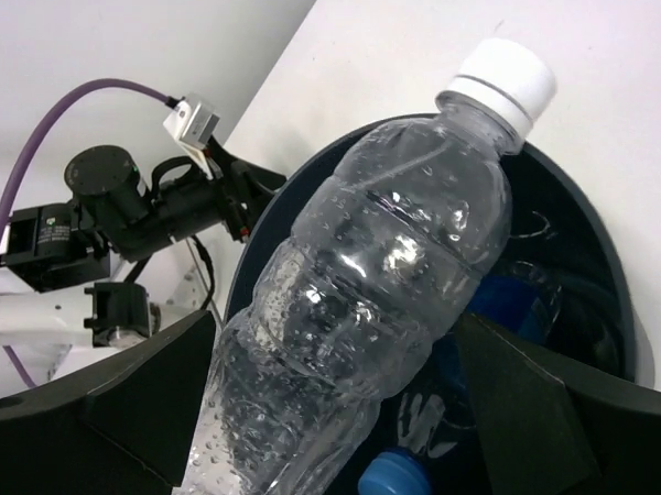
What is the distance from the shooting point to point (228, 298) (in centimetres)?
24.3

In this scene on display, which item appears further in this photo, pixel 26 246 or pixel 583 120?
pixel 26 246

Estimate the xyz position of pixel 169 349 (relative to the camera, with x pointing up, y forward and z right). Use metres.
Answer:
(-0.026, 0.109, -0.041)

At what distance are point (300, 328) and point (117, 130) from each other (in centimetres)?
78.9

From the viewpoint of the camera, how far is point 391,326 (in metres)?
0.134

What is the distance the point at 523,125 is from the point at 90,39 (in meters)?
0.743

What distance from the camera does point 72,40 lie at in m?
0.671

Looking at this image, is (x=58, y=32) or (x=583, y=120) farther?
(x=58, y=32)

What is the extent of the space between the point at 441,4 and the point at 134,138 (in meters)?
0.585

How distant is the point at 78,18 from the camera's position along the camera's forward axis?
25.87 inches

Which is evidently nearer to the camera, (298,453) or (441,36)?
(298,453)

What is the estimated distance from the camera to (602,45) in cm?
37.2

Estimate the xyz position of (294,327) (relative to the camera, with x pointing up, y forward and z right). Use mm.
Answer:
(-26, 139, -11)

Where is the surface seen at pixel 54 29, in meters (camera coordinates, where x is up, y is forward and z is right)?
(0.323, 0.653, -0.407)

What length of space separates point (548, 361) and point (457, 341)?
0.053 m

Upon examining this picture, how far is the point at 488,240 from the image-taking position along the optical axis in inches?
5.41

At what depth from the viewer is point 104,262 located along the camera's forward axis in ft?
1.421

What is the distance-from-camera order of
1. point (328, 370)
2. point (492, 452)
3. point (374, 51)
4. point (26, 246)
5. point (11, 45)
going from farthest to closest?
point (11, 45) → point (374, 51) → point (26, 246) → point (328, 370) → point (492, 452)

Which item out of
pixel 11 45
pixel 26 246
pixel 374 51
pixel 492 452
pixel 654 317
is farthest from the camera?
pixel 11 45

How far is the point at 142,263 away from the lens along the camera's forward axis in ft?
2.044

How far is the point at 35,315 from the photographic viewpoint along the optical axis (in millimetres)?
504

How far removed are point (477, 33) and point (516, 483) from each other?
47.8cm
